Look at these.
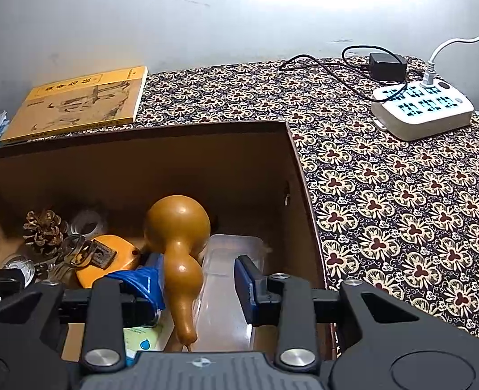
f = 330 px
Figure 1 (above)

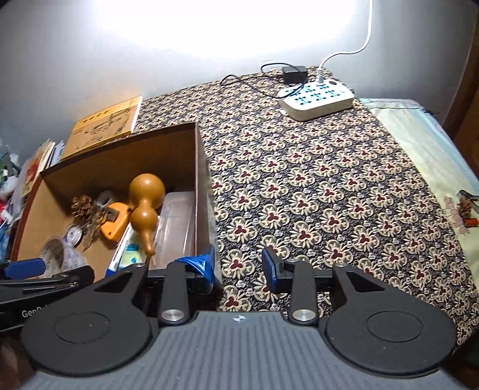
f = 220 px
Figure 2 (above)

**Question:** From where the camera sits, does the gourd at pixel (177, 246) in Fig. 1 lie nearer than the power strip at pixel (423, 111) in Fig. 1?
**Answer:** Yep

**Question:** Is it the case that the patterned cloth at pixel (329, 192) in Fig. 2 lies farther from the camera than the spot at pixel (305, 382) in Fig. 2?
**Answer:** Yep

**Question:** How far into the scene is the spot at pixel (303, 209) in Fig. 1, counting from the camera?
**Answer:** About 21.4 centimetres

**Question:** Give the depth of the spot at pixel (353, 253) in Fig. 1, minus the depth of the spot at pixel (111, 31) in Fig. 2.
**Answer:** -9.0 centimetres

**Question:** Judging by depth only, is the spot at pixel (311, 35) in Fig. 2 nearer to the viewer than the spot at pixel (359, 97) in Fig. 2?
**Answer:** Yep

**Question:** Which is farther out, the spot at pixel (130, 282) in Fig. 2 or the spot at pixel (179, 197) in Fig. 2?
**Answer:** The spot at pixel (179, 197) in Fig. 2

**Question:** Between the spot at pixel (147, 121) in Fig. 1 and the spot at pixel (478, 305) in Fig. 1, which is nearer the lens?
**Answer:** The spot at pixel (478, 305) in Fig. 1

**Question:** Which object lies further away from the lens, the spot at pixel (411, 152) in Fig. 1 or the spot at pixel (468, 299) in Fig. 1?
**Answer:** The spot at pixel (411, 152) in Fig. 1

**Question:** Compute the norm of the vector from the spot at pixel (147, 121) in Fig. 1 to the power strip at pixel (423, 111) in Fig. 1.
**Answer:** About 39.8 centimetres

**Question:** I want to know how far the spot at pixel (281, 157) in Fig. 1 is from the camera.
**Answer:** About 27.7 centimetres

